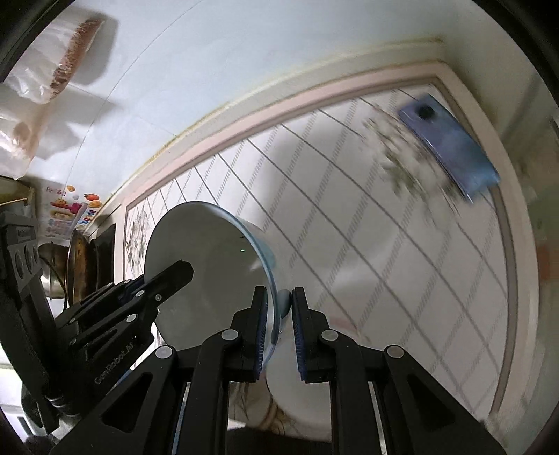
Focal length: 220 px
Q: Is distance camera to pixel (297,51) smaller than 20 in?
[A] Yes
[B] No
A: [A]
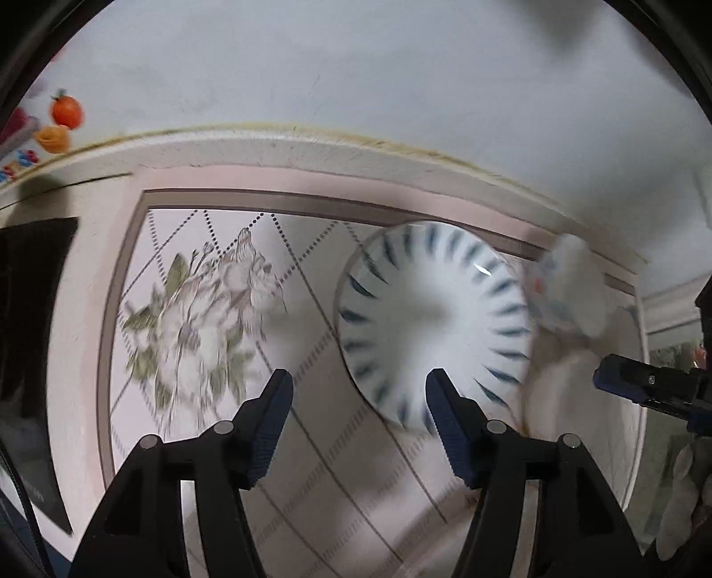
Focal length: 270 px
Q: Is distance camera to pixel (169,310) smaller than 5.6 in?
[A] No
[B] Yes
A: [A]
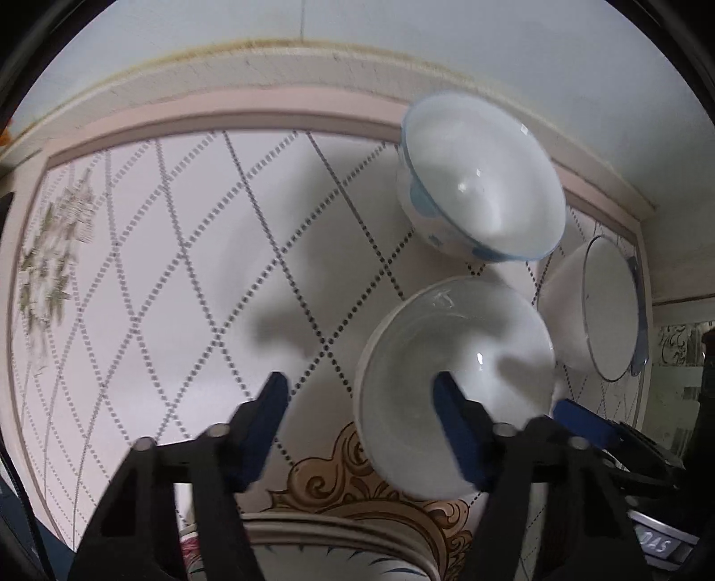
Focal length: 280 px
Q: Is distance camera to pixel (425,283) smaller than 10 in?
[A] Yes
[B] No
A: [A]
